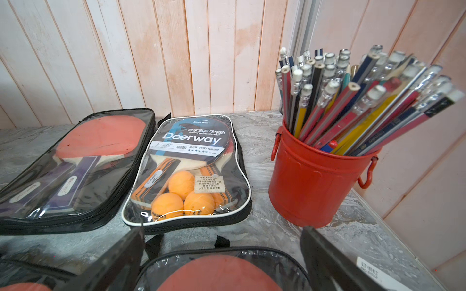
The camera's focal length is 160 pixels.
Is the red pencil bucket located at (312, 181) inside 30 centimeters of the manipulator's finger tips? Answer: Yes.
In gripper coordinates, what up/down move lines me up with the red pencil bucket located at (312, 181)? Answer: Down 2.2 centimeters.
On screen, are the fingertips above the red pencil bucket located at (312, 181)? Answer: No.
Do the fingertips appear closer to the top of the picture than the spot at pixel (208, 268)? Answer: Yes.
